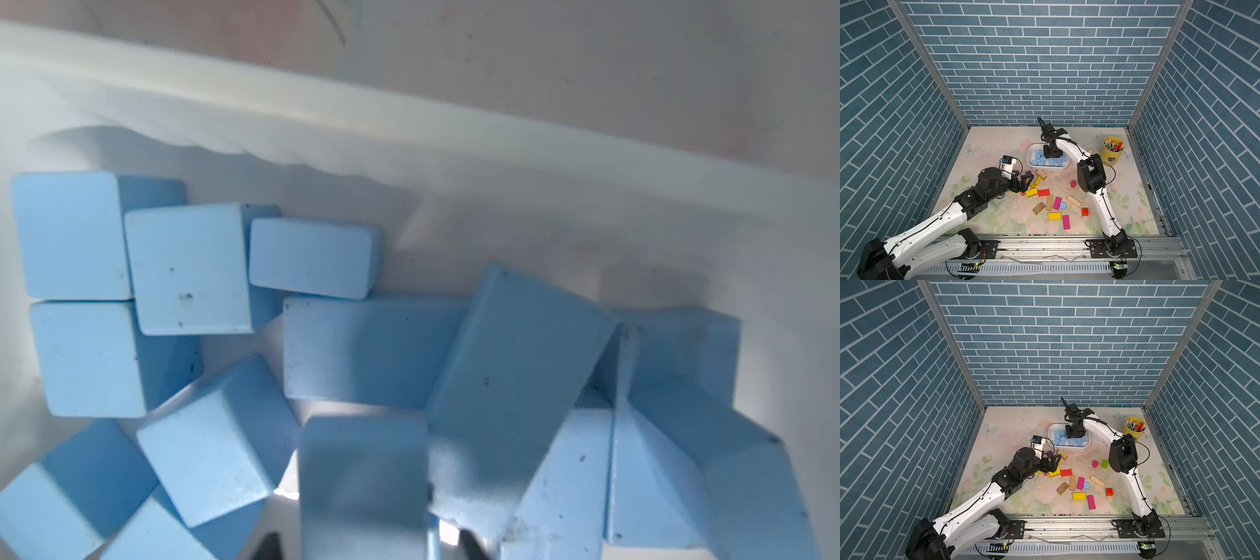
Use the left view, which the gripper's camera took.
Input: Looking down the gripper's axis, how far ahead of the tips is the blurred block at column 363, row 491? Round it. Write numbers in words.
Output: One centimetre.
